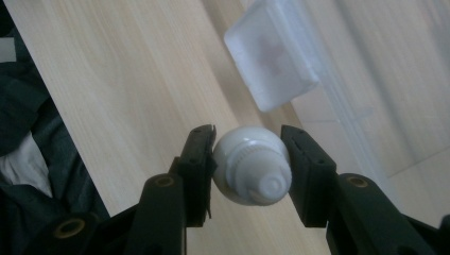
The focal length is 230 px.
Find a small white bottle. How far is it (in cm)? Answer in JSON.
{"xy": [252, 173], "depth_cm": 7.5}
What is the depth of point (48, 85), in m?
0.23
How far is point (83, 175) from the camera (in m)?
0.32
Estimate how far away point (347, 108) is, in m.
0.23
